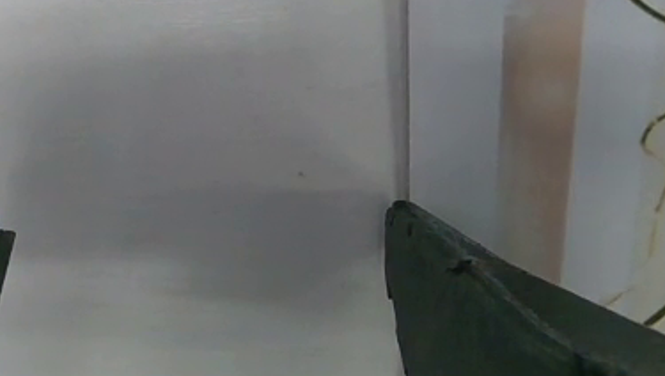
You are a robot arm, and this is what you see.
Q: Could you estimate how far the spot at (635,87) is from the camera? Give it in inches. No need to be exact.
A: 6 inches
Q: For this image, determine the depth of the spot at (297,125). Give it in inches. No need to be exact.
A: 6 inches
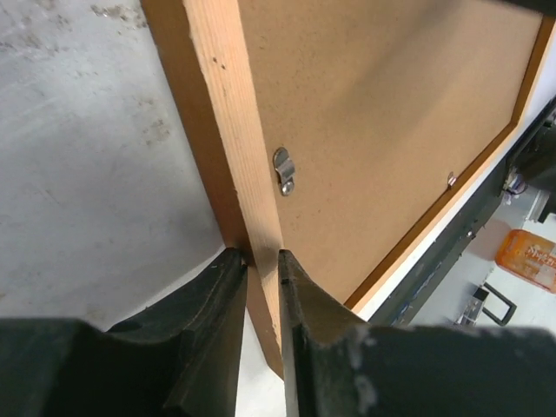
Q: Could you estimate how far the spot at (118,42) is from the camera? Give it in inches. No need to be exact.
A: 4 inches
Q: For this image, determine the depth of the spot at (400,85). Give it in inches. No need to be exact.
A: 8 inches
